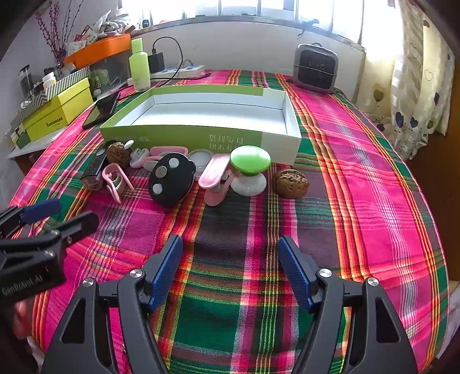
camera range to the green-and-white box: 0.237 m
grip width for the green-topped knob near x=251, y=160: 0.032 m
